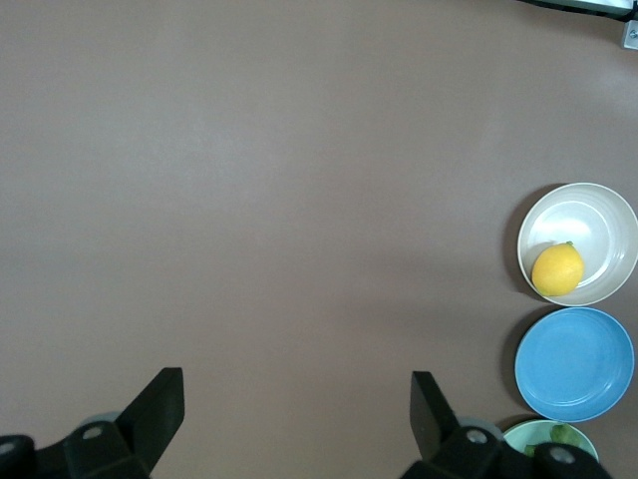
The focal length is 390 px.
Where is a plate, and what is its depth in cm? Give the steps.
Pixel: (574, 356)
Edge pixels: (574, 307), (574, 421)
Apparent size = 421 - 307 = 114 px
True size ≈ 19.4 cm
Distance = focal length × true size / apparent size = 390 × 19.4 / 114 = 66.4 cm
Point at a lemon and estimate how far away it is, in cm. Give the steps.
Pixel: (559, 266)
Edge pixels: (543, 250), (571, 291)
Apparent size = √((571 - 543)² + (291 - 250)²) = 50 px
True size ≈ 7.2 cm
Distance = focal length × true size / apparent size = 390 × 7.2 / 50 = 56.2 cm
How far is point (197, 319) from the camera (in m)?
0.631
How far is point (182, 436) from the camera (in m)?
0.652
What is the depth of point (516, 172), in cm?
61.8
